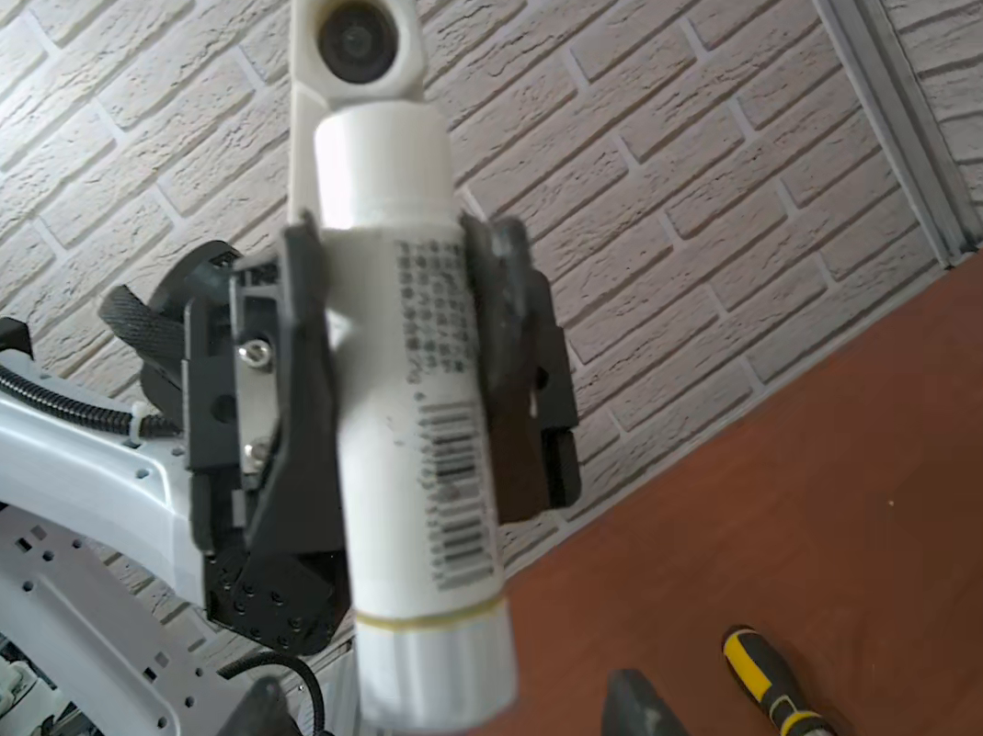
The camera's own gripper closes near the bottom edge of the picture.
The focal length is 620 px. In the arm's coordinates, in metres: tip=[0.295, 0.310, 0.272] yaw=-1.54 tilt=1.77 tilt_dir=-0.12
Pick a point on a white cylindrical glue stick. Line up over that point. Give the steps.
White cylindrical glue stick: pixel (420, 427)
Where the gripper would land: (438, 706)
Error right in the picture: about 0.021 m (measured in the arm's xy plane; from this camera angle, the point appears left of the landing spot)
Error up in the picture: about 0.005 m
Picture right, in the arm's axes = (cos(yaw), sin(yaw)) = (cos(-1.54), sin(-1.54)) = (0.031, -1.000)
Picture up, in the arm's axes = (-sin(yaw), cos(yaw)) = (1.000, 0.031)
Move = error right * picture right + error up * picture up = 0.021 * (0.031, -1.000) + 0.005 * (1.000, 0.031) = (0.006, -0.021) m
Target = tip + move = (0.295, 0.310) + (0.006, -0.021) = (0.301, 0.289) m
Length of the move = sqrt(0.006^2 + (-0.021)^2) = 0.022 m
Lined up before moving (within 0.02 m)? 0.022 >= 0.02, so no
